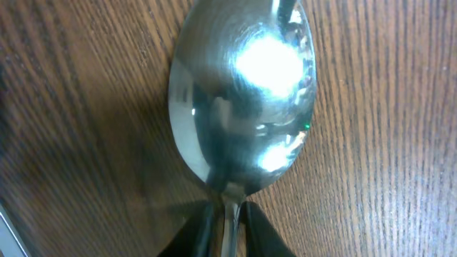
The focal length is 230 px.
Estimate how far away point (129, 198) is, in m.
0.096
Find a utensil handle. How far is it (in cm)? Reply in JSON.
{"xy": [232, 206], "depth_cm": 9.1}
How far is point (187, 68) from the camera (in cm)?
6.9
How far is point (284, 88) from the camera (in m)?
0.070
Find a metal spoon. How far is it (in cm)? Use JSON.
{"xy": [241, 95], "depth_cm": 7.0}
